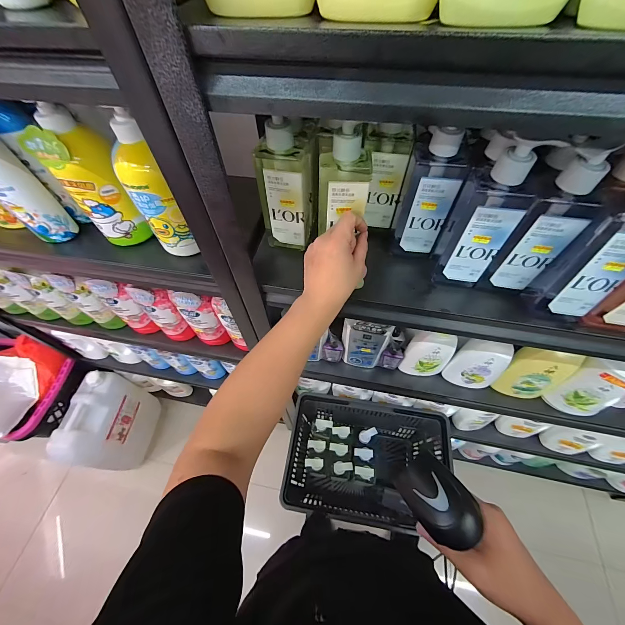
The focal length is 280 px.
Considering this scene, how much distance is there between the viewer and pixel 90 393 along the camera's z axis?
1.18 meters

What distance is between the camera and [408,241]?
0.47 meters

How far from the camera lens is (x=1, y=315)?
911mm

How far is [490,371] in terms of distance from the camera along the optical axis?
0.63 m

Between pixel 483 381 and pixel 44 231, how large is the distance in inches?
37.18

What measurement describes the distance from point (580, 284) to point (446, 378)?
1.318 feet

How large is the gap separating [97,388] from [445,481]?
1358 millimetres

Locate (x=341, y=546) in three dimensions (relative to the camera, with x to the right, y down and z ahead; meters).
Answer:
(0.046, 0.376, 0.457)

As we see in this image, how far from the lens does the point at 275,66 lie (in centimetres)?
22.1

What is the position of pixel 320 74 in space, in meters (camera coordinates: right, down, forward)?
(0.007, -0.185, 0.221)

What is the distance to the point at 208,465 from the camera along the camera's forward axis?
0.30 m

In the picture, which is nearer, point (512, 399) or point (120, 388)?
point (512, 399)

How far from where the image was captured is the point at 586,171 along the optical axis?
0.30 meters

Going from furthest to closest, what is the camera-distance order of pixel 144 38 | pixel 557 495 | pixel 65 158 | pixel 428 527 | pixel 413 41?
pixel 557 495 > pixel 65 158 > pixel 428 527 > pixel 144 38 > pixel 413 41

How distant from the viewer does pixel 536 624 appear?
0.948ft

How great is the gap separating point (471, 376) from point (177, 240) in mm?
682

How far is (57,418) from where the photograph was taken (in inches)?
46.73

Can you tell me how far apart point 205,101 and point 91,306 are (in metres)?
0.72

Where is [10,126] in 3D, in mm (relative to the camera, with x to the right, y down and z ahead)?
(-460, -283, 433)

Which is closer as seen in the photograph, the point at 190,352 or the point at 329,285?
the point at 329,285

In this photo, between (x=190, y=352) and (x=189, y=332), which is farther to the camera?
(x=190, y=352)

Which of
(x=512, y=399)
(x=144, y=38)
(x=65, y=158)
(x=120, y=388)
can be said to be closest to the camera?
(x=144, y=38)

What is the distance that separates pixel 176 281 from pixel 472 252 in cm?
48.7
